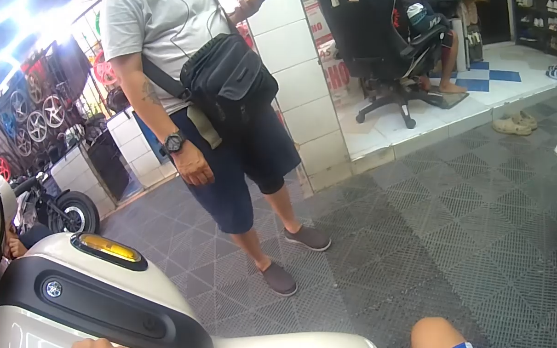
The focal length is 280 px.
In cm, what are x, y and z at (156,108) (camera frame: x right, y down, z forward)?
(-30.9, -16.1, 64.8)

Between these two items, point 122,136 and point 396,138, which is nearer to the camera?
point 396,138

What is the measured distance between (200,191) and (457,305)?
0.948m

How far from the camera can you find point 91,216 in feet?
7.701

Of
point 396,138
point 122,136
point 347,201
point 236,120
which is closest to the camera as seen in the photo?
point 236,120

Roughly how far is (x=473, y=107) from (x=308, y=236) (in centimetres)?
143.1

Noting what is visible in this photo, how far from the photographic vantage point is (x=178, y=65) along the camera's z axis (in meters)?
0.651

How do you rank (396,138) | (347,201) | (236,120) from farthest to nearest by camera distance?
1. (396,138)
2. (347,201)
3. (236,120)

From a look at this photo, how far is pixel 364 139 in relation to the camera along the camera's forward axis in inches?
64.61

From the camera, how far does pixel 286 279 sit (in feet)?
3.792

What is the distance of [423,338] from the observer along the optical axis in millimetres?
498

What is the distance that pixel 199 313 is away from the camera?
123.3 centimetres

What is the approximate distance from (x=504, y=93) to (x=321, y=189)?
1575mm

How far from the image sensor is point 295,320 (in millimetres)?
1007

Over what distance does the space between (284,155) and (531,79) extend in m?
2.268

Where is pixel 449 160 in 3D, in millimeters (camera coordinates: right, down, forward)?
(930, -88, 1351)

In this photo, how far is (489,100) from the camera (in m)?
1.548

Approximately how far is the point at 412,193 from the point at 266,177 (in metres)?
0.746

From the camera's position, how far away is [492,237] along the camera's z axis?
88.5cm

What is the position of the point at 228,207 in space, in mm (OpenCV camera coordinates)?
(-155, 99, 853)

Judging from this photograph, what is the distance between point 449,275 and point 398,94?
121.8 centimetres

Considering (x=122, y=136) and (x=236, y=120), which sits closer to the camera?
(x=236, y=120)
